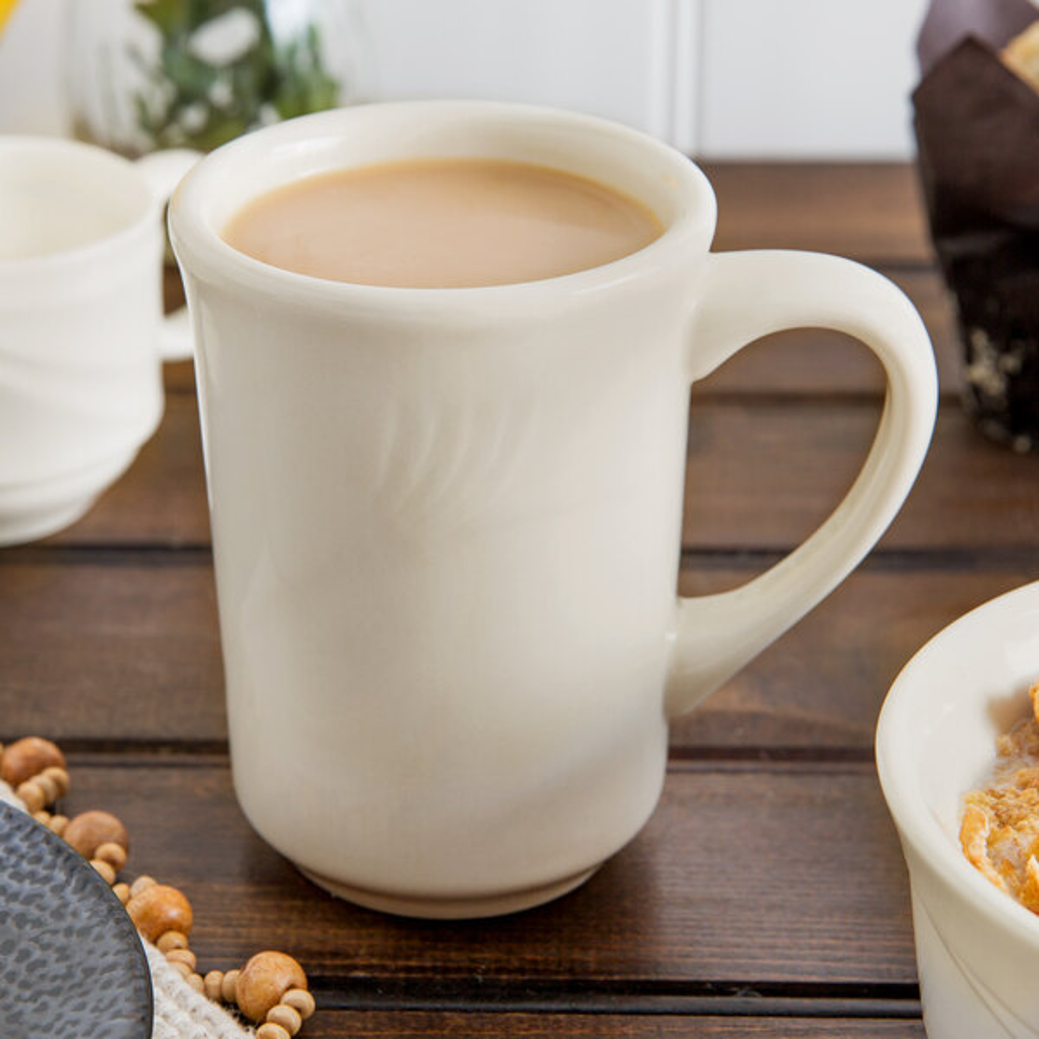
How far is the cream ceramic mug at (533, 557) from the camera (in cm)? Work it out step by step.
Opposite edges: (517, 106), (517, 911)
Real size ~ 12.3 cm
Apparent size = 911 - 106 = 805 px
Focal length ~ 3140 px
Depth = focal length * real size / apparent size = 3140 * 12.3 / 805 = 48.0 cm
